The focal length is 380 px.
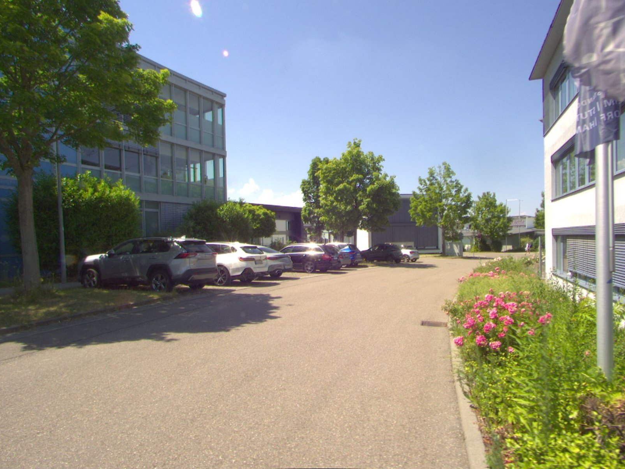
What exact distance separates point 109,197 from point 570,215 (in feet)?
59.3

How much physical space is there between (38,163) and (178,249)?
3.84 m

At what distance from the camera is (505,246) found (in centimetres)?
6766

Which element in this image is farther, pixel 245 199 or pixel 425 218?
pixel 425 218

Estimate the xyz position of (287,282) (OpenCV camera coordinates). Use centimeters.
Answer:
(-99, 186, 1546)

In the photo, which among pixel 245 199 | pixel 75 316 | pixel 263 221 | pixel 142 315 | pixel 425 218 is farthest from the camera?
pixel 425 218

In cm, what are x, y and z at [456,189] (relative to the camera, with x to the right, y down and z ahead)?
(1521, -456, 4028)

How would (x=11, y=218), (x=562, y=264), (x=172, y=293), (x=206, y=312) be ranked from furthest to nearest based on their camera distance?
(x=562, y=264)
(x=11, y=218)
(x=172, y=293)
(x=206, y=312)

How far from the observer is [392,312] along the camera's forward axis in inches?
359

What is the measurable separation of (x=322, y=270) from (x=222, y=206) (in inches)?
302

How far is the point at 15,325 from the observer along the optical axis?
6.57m

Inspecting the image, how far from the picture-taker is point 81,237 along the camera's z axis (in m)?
14.6

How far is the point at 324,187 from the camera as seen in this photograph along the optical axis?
28.6 meters

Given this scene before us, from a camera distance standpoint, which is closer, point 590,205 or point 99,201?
point 590,205

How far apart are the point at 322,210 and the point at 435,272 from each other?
29.4 feet

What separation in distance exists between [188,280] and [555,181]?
16.5 metres

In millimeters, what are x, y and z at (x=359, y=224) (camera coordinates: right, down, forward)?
(3333, -703, 26923)

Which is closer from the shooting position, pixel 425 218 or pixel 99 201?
pixel 99 201

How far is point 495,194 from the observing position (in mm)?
62412

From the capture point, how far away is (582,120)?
11.0ft

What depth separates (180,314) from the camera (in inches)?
337

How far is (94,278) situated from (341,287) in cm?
814

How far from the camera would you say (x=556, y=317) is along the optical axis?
16.8 feet
